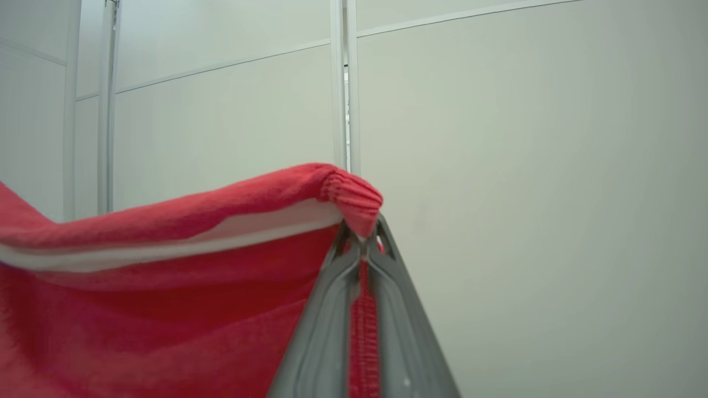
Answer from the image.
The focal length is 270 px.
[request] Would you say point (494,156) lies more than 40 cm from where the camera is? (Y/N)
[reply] Y.
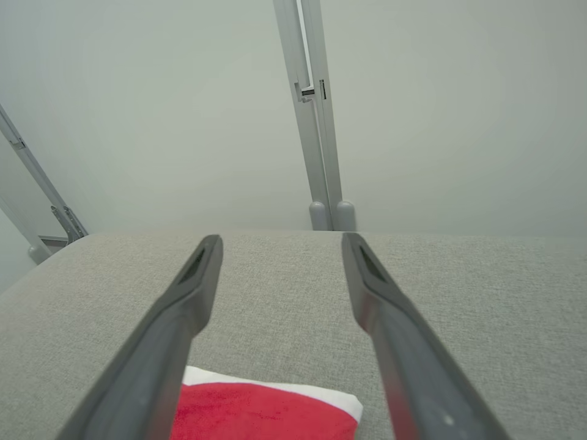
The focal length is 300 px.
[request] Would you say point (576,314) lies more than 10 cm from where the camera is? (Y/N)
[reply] Y.
